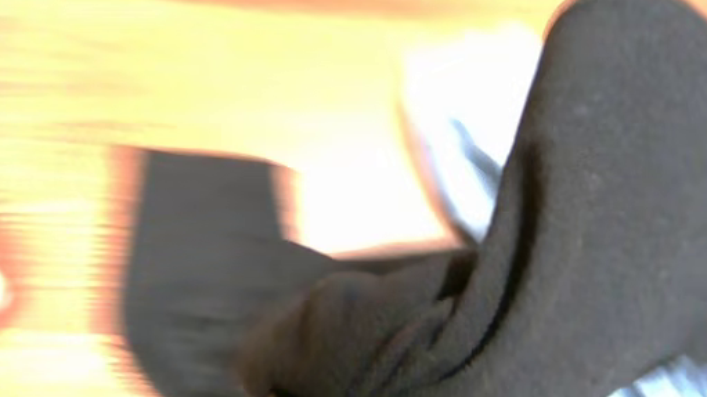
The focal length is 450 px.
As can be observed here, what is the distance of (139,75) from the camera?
436mm

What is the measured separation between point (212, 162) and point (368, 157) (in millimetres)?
149

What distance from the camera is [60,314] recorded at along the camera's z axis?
0.356m

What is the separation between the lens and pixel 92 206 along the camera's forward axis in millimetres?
389

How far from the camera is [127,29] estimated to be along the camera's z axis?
0.451 m

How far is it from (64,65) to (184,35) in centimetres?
12.1

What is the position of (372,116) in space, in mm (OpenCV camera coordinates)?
(19, -82, 454)

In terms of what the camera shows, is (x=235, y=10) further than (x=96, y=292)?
Yes

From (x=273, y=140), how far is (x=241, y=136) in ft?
0.101

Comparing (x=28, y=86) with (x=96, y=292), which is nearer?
(x=96, y=292)

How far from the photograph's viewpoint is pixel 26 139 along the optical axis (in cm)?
40.1

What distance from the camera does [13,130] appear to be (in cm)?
40.2

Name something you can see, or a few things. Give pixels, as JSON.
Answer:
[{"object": "black garment", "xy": [581, 209]}]

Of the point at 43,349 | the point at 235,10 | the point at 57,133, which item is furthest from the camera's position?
the point at 235,10

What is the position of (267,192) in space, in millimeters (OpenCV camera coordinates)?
(-80, -5, 414)

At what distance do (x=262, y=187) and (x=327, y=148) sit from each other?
73mm

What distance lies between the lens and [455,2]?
1.685 ft

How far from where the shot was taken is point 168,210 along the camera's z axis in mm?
393
